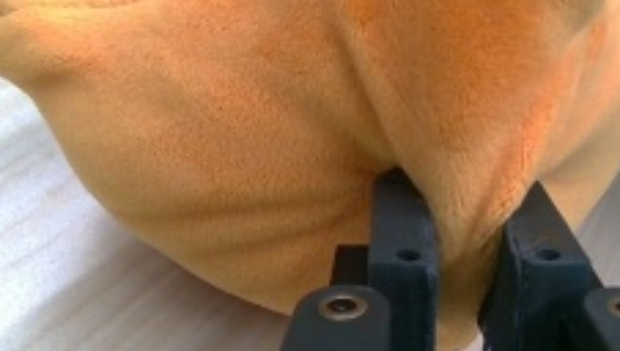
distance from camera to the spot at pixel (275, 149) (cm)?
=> About 9.8 centimeters.
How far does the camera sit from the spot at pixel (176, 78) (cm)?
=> About 9.6 centimeters.
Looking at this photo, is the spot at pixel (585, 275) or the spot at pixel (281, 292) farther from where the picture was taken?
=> The spot at pixel (281, 292).
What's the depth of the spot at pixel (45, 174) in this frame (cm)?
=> About 17.1 centimeters.
